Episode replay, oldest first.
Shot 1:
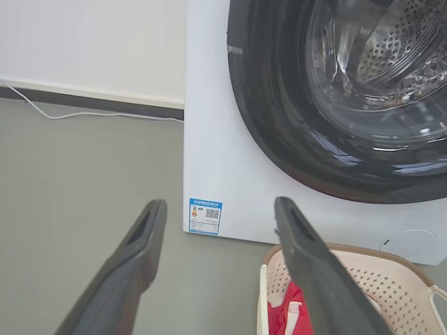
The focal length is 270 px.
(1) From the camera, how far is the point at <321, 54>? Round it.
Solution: About 0.41 m.
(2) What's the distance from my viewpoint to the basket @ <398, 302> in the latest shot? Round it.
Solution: About 0.51 m.
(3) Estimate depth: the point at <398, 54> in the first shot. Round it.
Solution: About 0.41 m.
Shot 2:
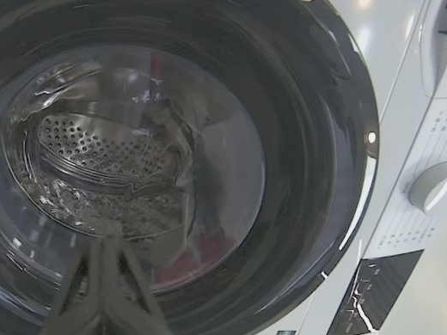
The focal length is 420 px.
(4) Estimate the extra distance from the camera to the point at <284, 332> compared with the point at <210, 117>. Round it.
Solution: About 0.18 m.
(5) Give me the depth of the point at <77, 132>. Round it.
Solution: About 0.46 m.
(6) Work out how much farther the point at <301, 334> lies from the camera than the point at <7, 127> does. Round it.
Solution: About 0.22 m.
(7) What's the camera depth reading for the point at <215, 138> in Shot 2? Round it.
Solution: About 0.46 m.
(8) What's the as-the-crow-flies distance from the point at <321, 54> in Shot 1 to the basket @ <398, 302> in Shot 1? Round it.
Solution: About 0.49 m.
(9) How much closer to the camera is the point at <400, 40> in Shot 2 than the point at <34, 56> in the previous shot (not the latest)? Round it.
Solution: 0.79 m.
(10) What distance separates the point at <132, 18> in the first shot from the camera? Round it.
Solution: About 1.13 m.
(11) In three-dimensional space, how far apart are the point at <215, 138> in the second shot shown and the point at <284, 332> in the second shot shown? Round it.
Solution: About 0.33 m.
